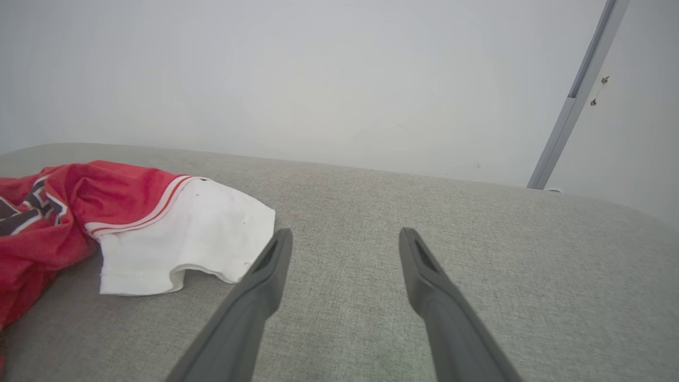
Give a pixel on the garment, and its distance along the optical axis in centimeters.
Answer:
[63, 211], 17.9 centimeters

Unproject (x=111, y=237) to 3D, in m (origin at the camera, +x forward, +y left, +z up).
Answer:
(0.189, 0.167, -0.035)

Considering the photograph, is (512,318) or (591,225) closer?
(512,318)

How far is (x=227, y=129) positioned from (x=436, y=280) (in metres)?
0.573

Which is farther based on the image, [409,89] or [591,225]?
[409,89]

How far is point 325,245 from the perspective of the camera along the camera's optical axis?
0.231 metres

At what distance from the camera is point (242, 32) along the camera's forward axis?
458mm

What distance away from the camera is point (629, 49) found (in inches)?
16.19

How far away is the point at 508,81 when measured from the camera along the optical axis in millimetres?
437

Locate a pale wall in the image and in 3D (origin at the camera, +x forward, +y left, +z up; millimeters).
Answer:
[319, 79], at (481, 36, 203)

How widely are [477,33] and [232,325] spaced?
508mm

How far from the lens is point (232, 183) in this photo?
316mm

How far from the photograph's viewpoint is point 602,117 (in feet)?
1.553

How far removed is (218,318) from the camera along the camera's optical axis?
6.9 centimetres

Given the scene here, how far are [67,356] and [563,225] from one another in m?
0.431

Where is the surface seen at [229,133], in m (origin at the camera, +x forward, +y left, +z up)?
(0.564, 0.233, 0.122)

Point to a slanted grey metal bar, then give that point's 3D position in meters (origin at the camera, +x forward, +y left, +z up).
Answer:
(579, 89), at (0.460, -0.434, 0.182)

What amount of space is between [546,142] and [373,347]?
51.6 cm

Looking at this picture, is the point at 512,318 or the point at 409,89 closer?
the point at 512,318

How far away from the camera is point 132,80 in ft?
1.750
